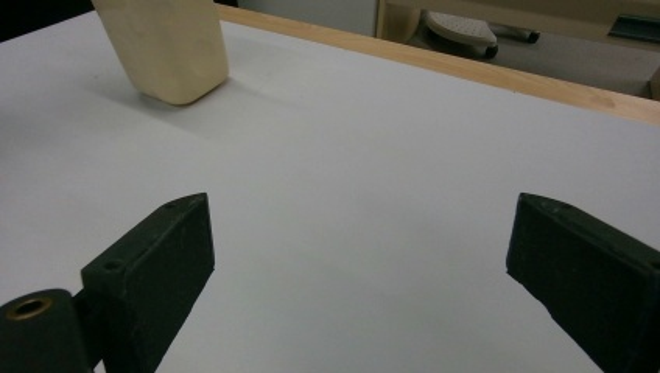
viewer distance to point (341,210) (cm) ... 24.1
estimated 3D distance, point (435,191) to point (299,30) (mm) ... 371
